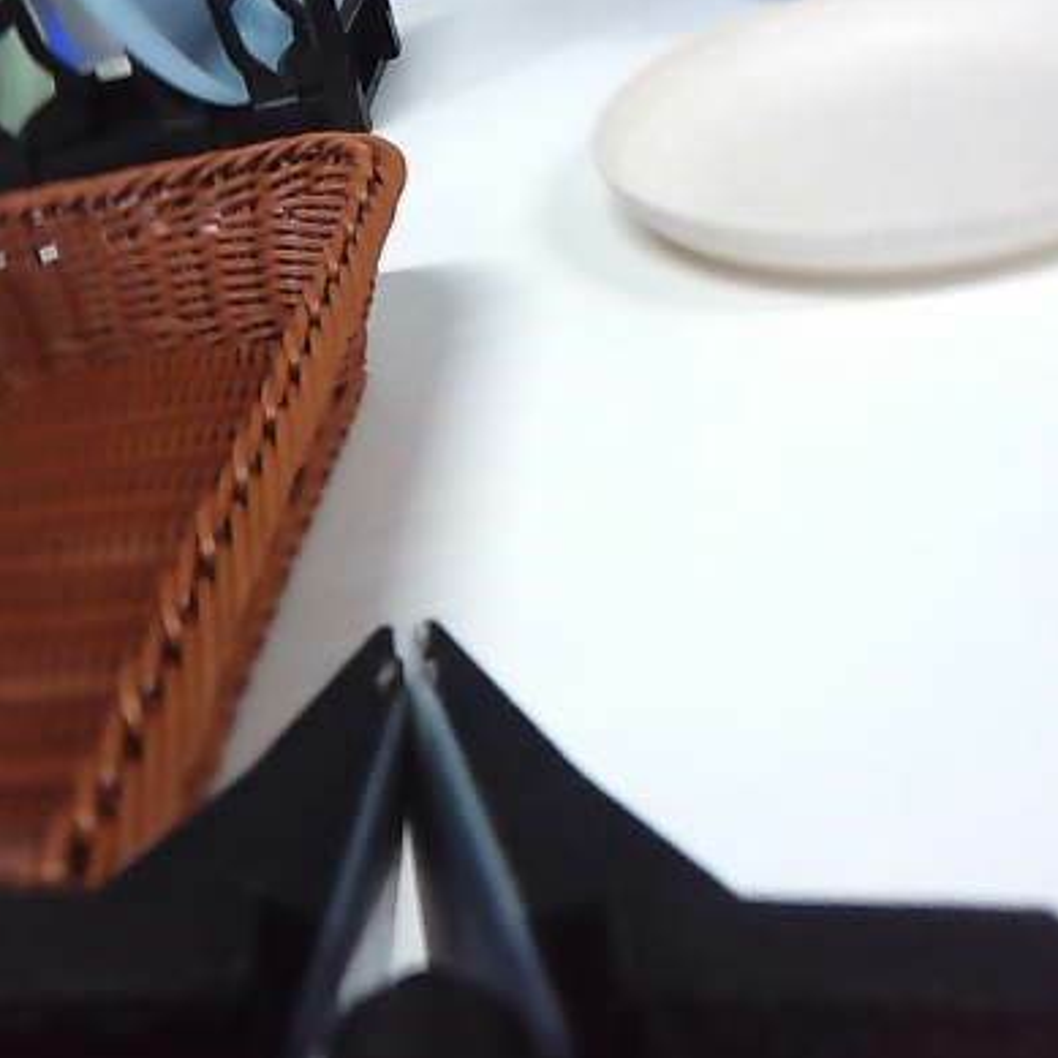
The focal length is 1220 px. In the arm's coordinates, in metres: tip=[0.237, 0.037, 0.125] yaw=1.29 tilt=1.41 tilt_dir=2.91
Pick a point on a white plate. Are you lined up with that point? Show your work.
White plate: pixel (934, 110)
Where the gripper would land if lowered vertically: below the picture
Gap right in the picture ≈ 0.165 m
Gap up in the picture ≈ 0.339 m
Picture right, in the arm's axes = (cos(yaw), sin(yaw)) = (cos(1.29), sin(1.29)) = (0.277, 0.961)
Picture up, in the arm's axes = (-sin(yaw), cos(yaw)) = (-0.961, 0.277)
Move = gap right × picture right + gap up × picture up = 0.165 × (0.277, 0.961) + 0.339 × (-0.961, 0.277) = (-0.280, 0.252) m
New position = tip + move = (0.237, 0.037) + (-0.280, 0.252) = (-0.043, 0.289) m
Length of the move = √((-0.280)² + 0.252²) = 0.377 m
Lined up (within 0.02 m)? 0.377 ≥ 0.02, so no
